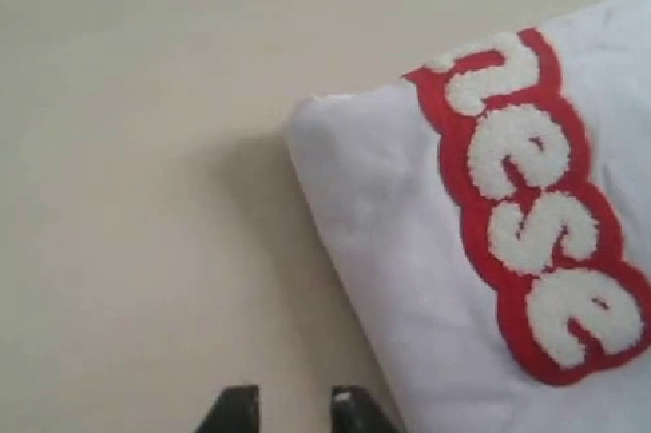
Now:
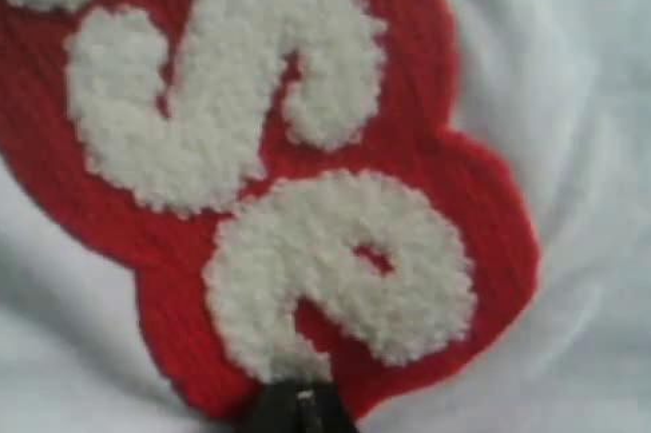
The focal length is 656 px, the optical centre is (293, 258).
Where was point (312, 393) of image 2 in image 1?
on the gripper
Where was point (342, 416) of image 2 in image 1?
on the gripper
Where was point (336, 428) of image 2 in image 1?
on the gripper
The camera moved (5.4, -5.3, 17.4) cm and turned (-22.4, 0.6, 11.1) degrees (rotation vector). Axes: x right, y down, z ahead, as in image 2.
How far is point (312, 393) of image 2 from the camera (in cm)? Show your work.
Same point in image 1: it moves with the camera, so can't triangulate
Depth by eye ≈ 11.1 cm
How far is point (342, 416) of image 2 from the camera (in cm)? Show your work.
Same point in image 1: it moves with the camera, so can't triangulate
Depth by eye ≈ 10.2 cm
